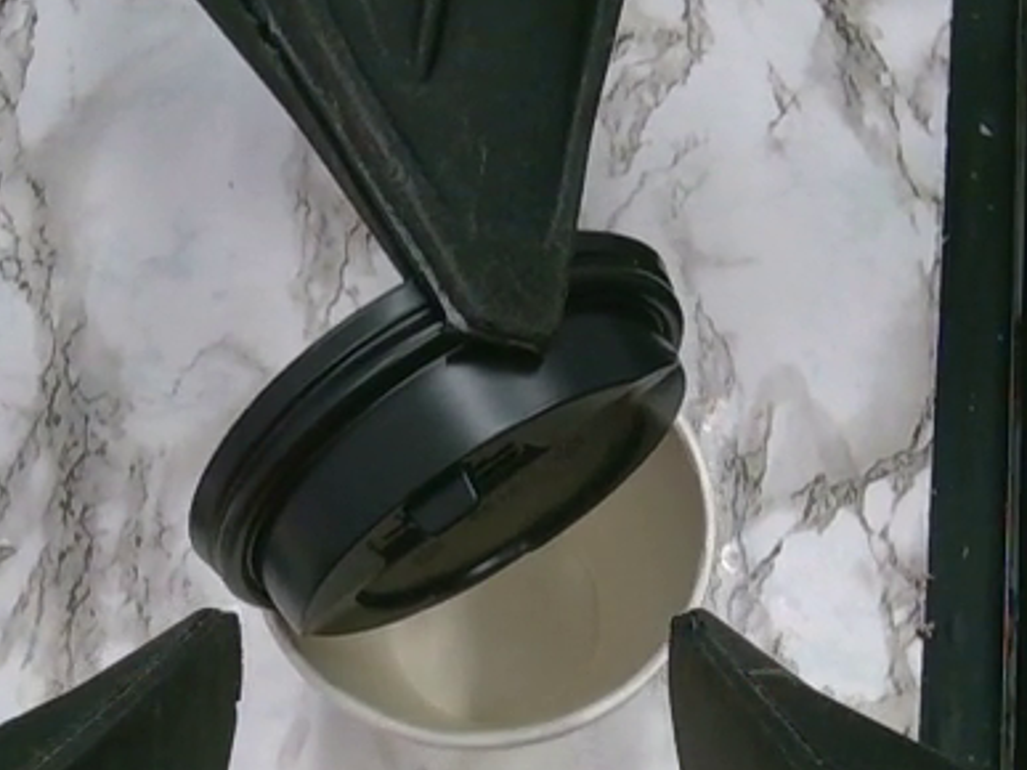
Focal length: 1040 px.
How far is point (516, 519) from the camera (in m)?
0.180
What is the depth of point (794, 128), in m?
0.360
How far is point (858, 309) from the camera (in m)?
0.346
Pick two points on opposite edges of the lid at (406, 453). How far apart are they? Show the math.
True size ≈ 8.4 cm
Opposite edges: (214, 567), (671, 296)
Size in the image = sqrt((671 - 214)^2 + (567 - 296)^2) = 531 px
